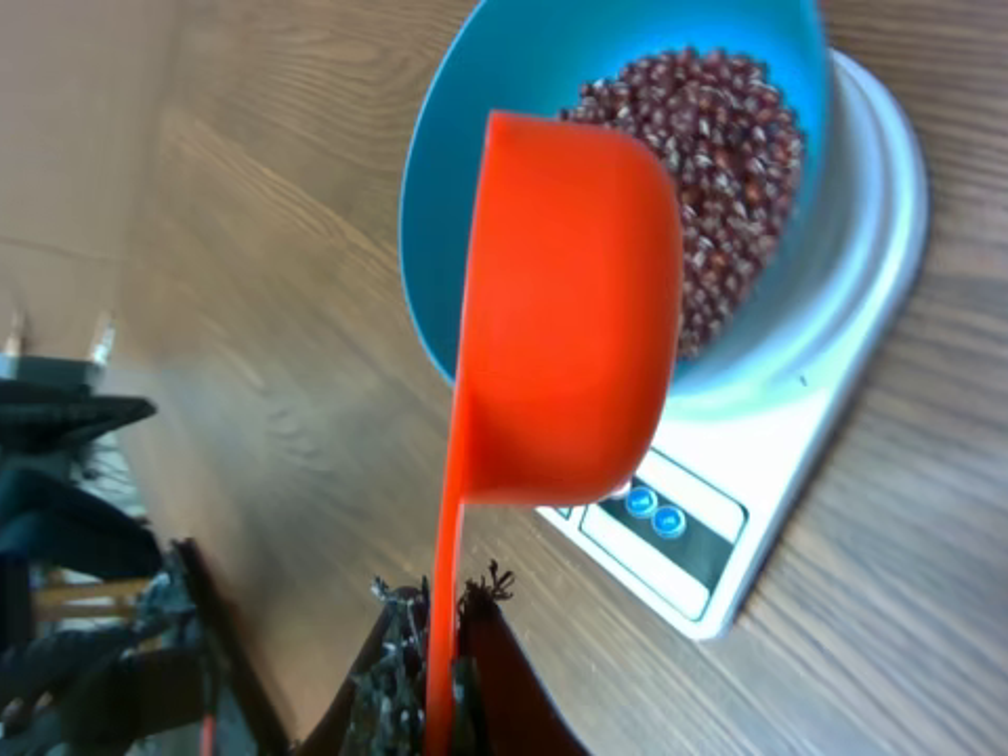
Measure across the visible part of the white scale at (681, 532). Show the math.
Actual span ≈ 19.5 cm
Edges: (624, 583), (912, 134)
Span in the image = √((912 − 624)² + (583 − 134)²) = 533 px
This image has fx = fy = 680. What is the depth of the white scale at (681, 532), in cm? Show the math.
Distance from the camera = focal length × actual span / span in the image = 680 × 19.5 / 533 = 24.9 cm
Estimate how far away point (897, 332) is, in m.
0.234
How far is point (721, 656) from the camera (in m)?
0.271
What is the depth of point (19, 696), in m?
0.253
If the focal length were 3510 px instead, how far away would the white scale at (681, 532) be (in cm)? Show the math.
Distance from the camera = focal length × actual span / span in the image = 3510 × 19.5 / 533 = 128.4 cm
